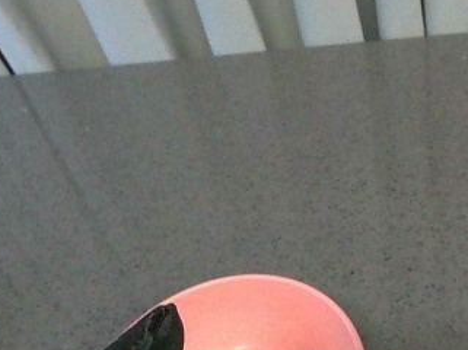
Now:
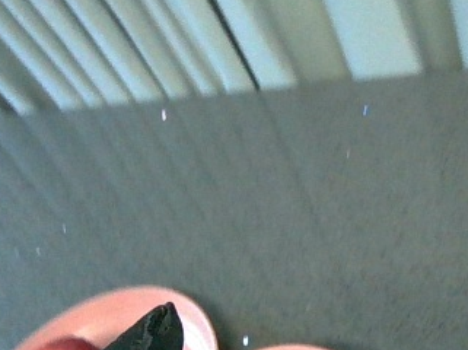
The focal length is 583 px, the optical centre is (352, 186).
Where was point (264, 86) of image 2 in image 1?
[19, 73]
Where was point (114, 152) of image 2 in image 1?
out of view
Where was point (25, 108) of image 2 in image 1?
out of view
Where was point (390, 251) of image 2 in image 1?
[105, 207]
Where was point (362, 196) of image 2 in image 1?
[91, 163]
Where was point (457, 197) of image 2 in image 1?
[176, 160]
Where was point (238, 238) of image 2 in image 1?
out of view
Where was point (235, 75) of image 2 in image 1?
out of view
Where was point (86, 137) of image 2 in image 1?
out of view
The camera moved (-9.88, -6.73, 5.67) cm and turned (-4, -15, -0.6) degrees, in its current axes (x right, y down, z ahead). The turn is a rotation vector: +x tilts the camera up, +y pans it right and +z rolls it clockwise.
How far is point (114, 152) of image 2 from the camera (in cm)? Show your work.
In image 1: out of view, so can't triangulate
Estimated depth ≈ 69.2 cm
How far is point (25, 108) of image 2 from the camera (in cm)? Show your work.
In image 1: out of view, so can't triangulate
Estimated depth ≈ 88.3 cm
